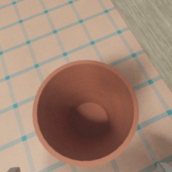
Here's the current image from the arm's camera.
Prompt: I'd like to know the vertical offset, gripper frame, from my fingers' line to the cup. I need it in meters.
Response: up: 0.008

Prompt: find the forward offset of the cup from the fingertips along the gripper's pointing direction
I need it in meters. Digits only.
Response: 0.077

